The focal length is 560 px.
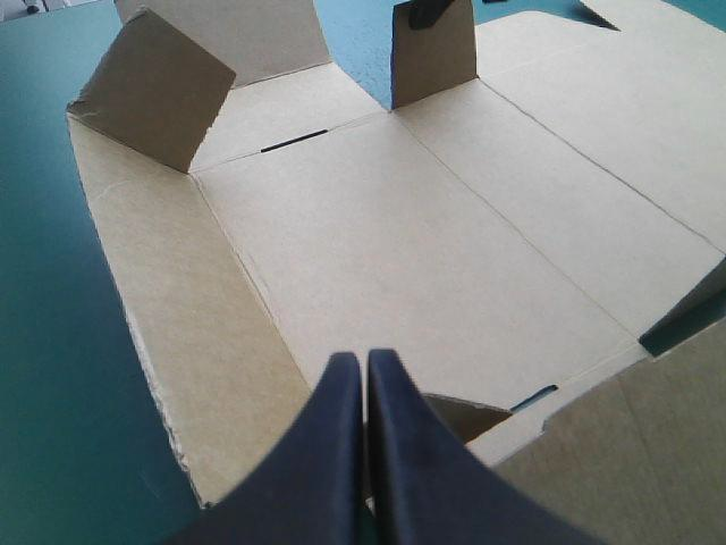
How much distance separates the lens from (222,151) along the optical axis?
1.530 ft

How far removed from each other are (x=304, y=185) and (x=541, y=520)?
1.263ft

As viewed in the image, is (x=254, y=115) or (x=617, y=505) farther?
(x=254, y=115)

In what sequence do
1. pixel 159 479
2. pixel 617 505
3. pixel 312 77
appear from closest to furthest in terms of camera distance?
1. pixel 617 505
2. pixel 159 479
3. pixel 312 77

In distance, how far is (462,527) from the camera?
6.0 cm

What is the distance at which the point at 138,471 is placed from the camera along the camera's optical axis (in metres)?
0.282

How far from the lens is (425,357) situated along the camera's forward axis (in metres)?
0.324

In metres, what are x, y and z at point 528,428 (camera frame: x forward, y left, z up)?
(0.293, -0.087, -0.096)

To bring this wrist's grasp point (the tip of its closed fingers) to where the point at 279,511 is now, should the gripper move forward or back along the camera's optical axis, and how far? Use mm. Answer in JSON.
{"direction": "back", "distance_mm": 55}

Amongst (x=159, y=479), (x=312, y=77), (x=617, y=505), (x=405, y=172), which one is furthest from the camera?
(x=312, y=77)

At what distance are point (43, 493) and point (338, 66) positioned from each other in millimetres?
435

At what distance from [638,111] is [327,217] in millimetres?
296

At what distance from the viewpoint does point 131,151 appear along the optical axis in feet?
1.306

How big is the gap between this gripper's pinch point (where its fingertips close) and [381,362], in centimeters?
1.4

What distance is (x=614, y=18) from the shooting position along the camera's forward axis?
62.0 cm

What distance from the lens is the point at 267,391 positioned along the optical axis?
282 mm

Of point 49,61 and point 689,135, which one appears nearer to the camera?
point 689,135

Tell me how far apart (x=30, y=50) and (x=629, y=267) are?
609 millimetres

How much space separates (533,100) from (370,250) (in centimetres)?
23.8

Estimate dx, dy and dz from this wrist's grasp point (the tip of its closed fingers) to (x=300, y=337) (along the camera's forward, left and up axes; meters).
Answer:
(0.215, 0.037, -0.024)

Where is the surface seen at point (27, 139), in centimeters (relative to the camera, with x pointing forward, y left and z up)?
(48.3, 28.2, 9.0)

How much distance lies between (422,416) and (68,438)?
27.2cm

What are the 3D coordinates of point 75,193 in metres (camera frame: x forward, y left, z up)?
(0.432, 0.217, 0.039)

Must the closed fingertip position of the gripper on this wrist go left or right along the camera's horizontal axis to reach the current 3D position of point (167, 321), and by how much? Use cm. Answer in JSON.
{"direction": "left", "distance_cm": 9.4}

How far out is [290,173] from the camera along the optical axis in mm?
445

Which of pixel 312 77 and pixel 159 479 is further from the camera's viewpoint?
pixel 312 77

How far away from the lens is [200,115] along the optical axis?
426 millimetres
